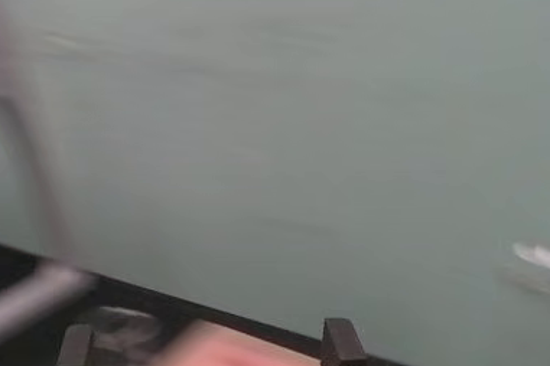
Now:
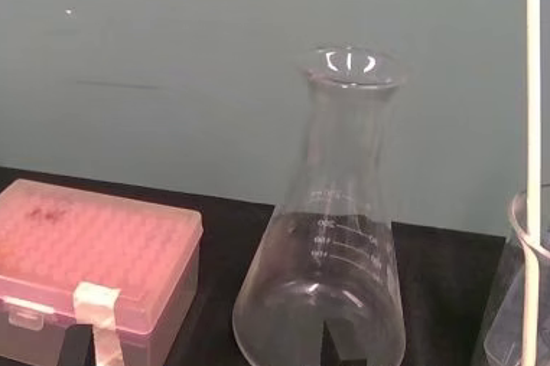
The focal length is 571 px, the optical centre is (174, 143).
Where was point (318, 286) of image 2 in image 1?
out of view
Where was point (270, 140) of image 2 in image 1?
[456, 301]
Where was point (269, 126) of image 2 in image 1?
[454, 285]
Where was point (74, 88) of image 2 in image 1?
[253, 224]
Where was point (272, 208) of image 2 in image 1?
out of view
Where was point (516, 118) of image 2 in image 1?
out of view
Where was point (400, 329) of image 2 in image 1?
out of view
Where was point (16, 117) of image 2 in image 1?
[196, 245]
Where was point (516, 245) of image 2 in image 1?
out of view
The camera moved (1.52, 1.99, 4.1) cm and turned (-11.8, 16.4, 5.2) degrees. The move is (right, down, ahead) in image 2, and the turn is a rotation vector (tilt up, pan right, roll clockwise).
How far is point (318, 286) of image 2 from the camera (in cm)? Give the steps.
Match in image 1: out of view, so can't triangulate
Depth by eye ≈ 25.5 cm
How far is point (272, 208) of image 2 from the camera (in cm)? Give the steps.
Match in image 1: out of view, so can't triangulate
Depth by eye ≈ 39.8 cm
